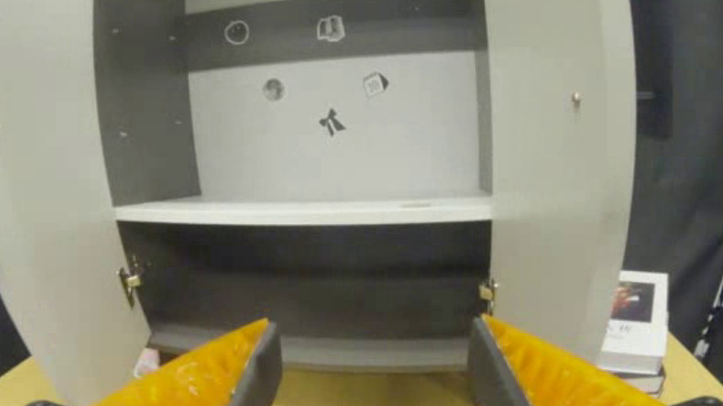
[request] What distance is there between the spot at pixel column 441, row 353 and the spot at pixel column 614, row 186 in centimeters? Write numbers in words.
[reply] forty-eight centimetres
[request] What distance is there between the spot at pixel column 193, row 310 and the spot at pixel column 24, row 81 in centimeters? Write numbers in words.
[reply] forty-five centimetres
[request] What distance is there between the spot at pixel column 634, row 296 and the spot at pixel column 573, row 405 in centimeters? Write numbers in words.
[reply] sixty-six centimetres
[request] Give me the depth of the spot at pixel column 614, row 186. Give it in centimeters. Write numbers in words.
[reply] seventeen centimetres
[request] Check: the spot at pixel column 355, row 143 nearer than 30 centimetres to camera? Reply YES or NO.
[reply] NO
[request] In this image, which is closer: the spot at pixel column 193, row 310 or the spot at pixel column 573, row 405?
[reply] the spot at pixel column 573, row 405
